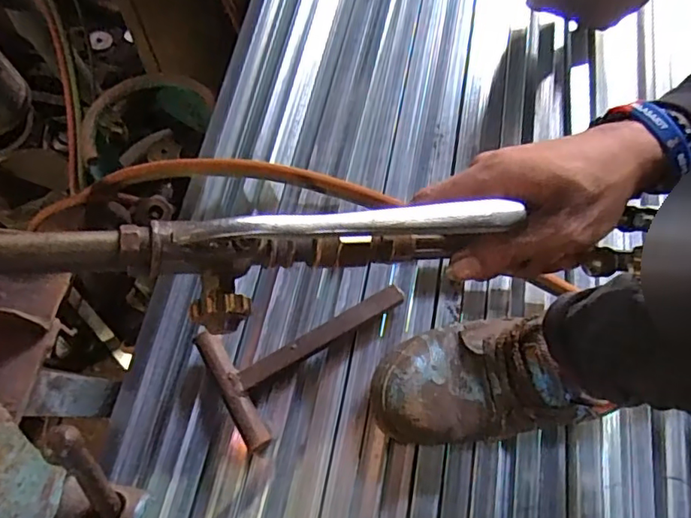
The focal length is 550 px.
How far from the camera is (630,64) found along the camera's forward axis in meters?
1.073

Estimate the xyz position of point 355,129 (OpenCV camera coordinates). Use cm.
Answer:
(1.2, -15.4, 65.9)

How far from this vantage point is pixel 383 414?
0.501 m

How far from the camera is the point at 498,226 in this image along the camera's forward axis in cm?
28.1

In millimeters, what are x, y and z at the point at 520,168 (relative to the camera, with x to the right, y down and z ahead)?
(91, -47, 288)

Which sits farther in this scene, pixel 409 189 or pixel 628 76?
pixel 628 76

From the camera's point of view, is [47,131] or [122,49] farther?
[122,49]

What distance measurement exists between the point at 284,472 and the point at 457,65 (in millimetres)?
529

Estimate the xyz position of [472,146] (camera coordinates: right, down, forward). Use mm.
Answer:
(154, -136, 668)

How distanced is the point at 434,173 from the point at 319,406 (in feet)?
0.957

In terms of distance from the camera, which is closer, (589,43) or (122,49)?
(589,43)

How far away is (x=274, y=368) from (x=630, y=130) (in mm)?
360

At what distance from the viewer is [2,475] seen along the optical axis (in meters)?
0.318

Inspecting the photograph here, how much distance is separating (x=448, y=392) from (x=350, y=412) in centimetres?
9.9

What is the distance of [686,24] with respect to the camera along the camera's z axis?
5.531ft

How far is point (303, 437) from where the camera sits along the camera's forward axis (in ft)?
1.779

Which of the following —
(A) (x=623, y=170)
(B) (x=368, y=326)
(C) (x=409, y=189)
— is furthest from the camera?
(C) (x=409, y=189)

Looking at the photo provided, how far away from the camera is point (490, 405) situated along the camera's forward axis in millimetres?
511

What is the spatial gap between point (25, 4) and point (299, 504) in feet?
3.162

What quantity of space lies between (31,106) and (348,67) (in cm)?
83.9

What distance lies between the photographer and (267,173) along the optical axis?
60.7 centimetres

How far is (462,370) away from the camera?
20.72 inches

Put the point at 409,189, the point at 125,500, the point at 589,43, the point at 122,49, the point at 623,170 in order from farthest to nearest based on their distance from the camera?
the point at 122,49 > the point at 589,43 > the point at 409,189 > the point at 125,500 > the point at 623,170
